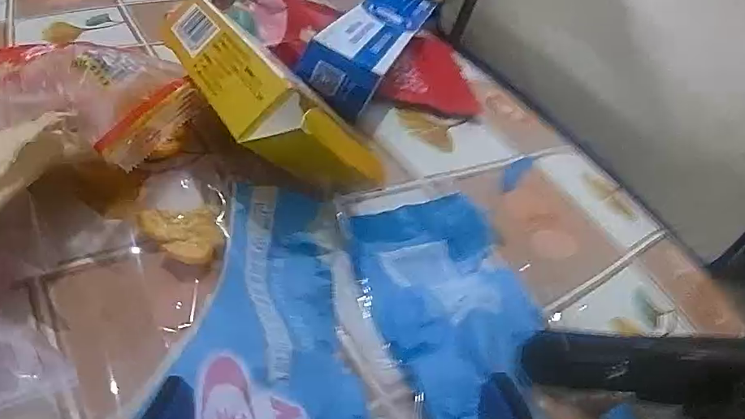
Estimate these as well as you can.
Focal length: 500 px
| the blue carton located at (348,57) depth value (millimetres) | 271 |
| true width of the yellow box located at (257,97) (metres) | 0.035 |
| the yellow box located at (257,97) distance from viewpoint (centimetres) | 19.5 |
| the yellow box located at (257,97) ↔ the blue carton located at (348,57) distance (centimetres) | 9.9 |
